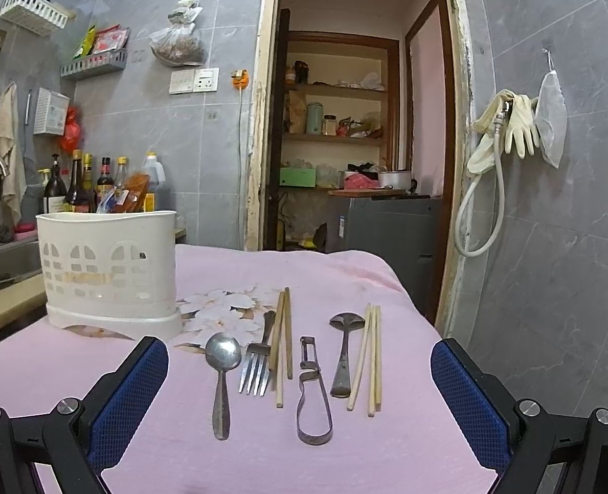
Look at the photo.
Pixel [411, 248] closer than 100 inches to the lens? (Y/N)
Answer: Y
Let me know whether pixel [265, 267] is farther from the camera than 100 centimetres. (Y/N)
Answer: N
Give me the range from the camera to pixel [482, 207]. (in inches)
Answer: about 38.2 inches
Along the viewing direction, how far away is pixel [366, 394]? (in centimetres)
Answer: about 23.4 centimetres
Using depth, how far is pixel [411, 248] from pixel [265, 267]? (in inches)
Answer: about 39.5 inches
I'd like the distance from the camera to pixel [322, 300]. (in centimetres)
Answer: about 44.5 centimetres
